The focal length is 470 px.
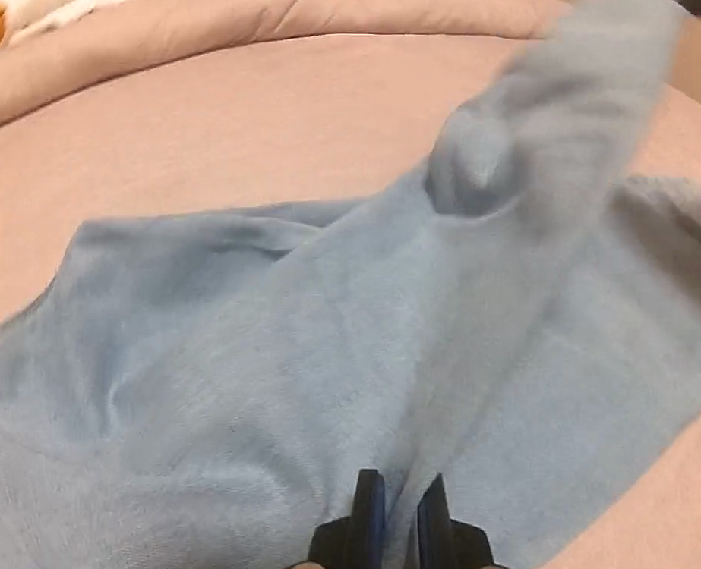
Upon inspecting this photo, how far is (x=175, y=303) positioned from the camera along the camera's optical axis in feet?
0.559

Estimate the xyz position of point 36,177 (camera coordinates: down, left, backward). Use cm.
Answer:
(-8.6, 22.6, -27.1)

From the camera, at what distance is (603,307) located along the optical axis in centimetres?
18.6

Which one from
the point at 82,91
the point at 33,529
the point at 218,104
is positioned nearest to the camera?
the point at 33,529

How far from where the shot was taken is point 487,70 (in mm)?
456

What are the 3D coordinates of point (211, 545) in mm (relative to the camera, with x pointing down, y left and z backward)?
(68, 40, -107)

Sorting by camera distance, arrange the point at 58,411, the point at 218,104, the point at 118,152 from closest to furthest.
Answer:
the point at 58,411
the point at 118,152
the point at 218,104

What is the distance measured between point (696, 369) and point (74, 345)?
0.263 metres

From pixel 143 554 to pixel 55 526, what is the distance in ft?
0.106

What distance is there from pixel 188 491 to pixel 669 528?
0.160m

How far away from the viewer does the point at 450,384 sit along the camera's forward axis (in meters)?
0.148

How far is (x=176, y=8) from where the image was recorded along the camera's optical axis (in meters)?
0.443

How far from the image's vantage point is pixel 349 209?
0.714 ft

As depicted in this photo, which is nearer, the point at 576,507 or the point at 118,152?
the point at 576,507

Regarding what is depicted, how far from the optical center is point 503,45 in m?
0.573

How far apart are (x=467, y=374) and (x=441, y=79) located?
1.153 ft

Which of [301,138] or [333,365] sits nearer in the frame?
[333,365]

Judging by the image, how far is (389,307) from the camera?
16.7cm

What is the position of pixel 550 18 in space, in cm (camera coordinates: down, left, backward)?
(-46.8, -31.1, -63.8)

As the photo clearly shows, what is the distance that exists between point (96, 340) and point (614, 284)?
227 mm

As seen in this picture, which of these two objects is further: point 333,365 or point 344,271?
point 344,271

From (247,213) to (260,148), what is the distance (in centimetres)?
9.3

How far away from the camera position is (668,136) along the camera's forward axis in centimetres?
39.2
